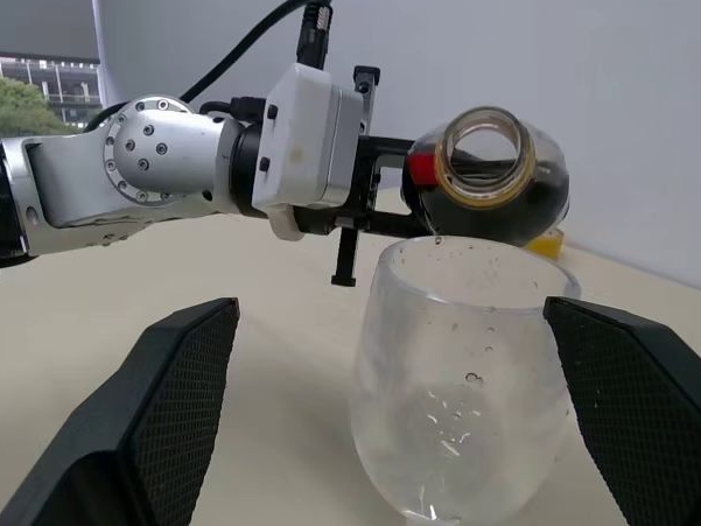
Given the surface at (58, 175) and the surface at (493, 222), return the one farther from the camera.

The surface at (58, 175).

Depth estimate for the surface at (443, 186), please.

16.6 cm.

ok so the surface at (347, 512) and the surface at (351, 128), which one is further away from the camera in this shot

The surface at (347, 512).

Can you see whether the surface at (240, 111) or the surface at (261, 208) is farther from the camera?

The surface at (240, 111).

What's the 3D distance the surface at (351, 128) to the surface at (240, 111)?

8.6 cm.

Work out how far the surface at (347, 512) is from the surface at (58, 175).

23.2 cm.

